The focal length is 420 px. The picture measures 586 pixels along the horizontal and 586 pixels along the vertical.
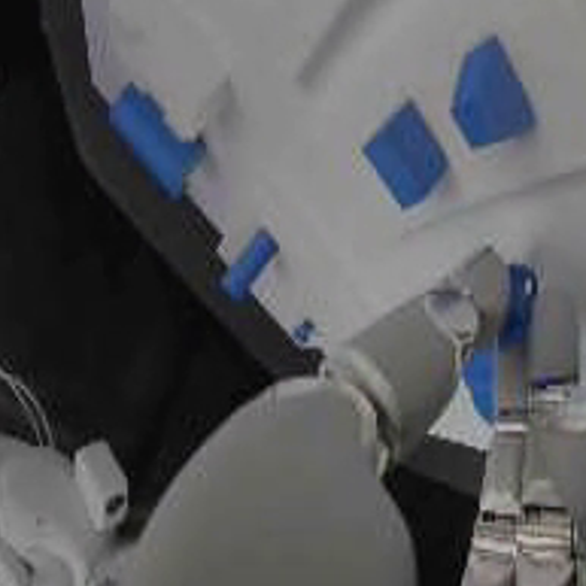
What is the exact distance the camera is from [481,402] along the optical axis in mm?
180

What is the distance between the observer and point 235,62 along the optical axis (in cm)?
19.4

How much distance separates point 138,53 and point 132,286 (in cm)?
65.5

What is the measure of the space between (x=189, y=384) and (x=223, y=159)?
686 millimetres

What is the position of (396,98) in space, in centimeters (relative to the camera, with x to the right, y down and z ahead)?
(2.9, -5.1, 12.9)

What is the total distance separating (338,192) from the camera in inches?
7.82

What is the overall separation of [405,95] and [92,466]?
32.3 cm

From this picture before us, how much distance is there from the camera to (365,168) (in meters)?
0.165

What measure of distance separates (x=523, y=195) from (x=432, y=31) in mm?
51

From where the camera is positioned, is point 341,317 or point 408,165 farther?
point 341,317

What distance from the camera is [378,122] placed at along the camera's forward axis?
142mm

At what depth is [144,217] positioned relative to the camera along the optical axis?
0.630m

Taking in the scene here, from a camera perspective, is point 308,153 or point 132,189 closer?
point 308,153

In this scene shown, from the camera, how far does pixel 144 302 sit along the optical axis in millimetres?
836

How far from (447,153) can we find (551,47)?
1.89 inches

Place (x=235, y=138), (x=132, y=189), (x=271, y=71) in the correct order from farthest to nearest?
(x=132, y=189) → (x=235, y=138) → (x=271, y=71)

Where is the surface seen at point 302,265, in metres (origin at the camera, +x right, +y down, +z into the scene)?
(0.006, -0.014, 0.274)

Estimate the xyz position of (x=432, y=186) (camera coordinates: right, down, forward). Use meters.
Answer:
(0.041, -0.027, 0.124)

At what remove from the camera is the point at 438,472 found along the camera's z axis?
43.7 centimetres

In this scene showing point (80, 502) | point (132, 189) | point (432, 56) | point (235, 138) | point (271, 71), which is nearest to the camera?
point (432, 56)

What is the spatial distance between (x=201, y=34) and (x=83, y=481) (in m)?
0.280

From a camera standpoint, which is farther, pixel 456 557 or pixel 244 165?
pixel 456 557

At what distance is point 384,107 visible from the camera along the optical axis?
136 mm
